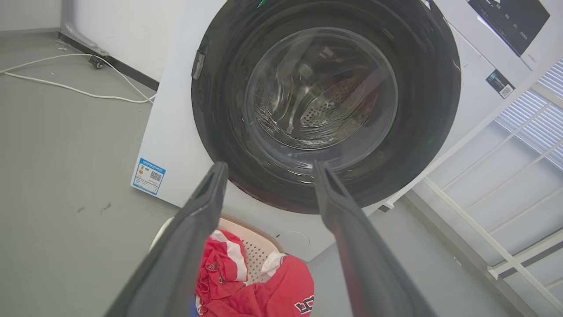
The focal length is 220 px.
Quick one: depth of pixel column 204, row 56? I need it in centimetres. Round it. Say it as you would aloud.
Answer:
thirty-seven centimetres
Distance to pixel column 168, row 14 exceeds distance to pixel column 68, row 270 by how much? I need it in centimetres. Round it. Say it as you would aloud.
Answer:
forty-six centimetres
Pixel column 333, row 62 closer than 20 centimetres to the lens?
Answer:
nope
